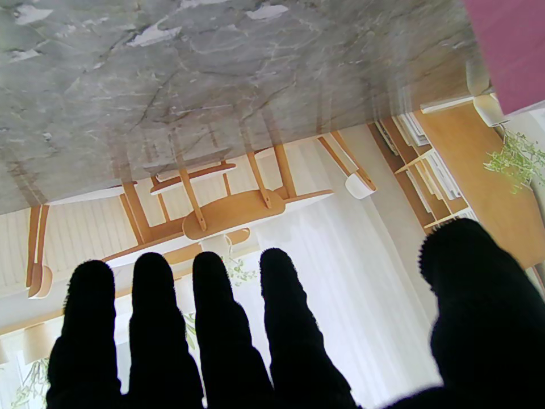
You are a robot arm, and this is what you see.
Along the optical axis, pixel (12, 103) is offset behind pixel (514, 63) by 3.4 centimeters.
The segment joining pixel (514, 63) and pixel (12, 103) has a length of 28.3 centimeters.
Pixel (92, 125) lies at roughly 25.5 centimeters from the camera.
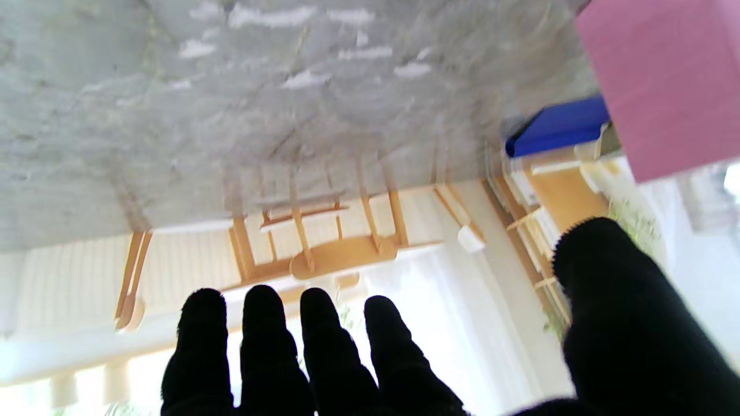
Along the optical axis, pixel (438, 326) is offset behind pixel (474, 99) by 23.0 centimeters.
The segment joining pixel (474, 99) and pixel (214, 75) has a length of 20.0 centimeters.
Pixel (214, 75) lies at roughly 16.5 centimeters from the camera.
